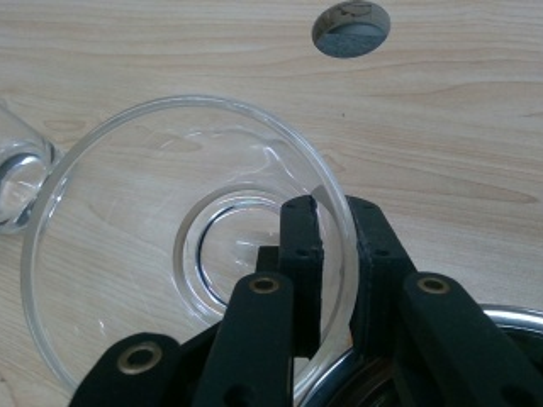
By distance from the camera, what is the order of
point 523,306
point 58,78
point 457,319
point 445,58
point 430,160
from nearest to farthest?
point 457,319
point 523,306
point 430,160
point 445,58
point 58,78

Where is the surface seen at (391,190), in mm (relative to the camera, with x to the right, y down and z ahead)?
(60, -6, 182)

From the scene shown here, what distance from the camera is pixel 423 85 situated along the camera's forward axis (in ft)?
0.659

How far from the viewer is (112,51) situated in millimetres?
282

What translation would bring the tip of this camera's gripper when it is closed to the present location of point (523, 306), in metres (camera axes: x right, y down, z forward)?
(0.089, 0.037, 0.035)

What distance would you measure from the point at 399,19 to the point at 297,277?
0.683 feet

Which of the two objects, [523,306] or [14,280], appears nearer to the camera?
[523,306]

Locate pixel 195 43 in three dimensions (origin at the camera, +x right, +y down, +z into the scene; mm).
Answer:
(-53, -113, 262)

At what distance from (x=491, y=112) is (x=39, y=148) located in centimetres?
26.0

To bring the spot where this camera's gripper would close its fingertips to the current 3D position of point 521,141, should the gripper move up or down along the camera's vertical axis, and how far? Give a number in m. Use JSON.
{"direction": "up", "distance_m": 0.037}

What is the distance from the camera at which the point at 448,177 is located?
0.177 metres

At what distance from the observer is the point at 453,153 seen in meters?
0.181

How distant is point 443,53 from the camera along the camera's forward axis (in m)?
0.205

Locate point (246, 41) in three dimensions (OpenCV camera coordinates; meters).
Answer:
(-0.016, -0.110, 0.250)

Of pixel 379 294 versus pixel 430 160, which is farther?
pixel 430 160

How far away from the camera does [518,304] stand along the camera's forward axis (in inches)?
5.81

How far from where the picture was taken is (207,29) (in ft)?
0.870

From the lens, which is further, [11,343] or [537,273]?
[11,343]

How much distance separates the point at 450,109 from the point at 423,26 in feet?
0.207

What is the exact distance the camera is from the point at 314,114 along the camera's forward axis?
0.212 meters

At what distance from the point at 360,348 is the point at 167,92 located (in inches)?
8.61

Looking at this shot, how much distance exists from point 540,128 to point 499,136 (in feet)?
0.064

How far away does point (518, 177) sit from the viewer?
6.60 inches

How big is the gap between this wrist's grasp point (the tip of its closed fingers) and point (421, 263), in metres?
0.078

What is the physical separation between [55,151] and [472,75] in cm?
25.3

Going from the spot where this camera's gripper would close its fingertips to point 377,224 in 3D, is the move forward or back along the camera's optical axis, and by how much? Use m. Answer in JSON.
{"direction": "back", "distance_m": 0.018}

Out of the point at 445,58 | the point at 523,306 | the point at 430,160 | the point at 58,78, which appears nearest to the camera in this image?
the point at 523,306
